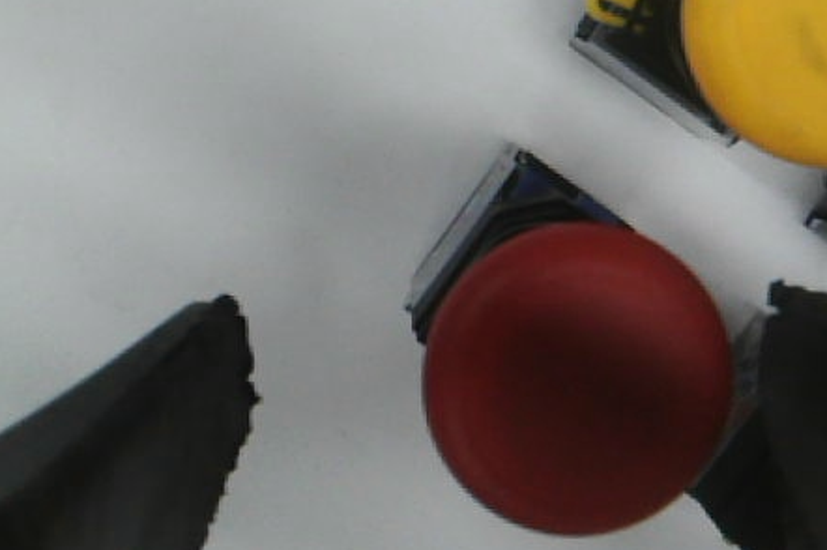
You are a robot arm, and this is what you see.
(1) Width across the red button at column 580, row 360, please. (in m)
Solution: About 0.037 metres.
(2) please estimate depth for the red button at column 580, row 360
(in m)
Solution: About 0.110 metres.
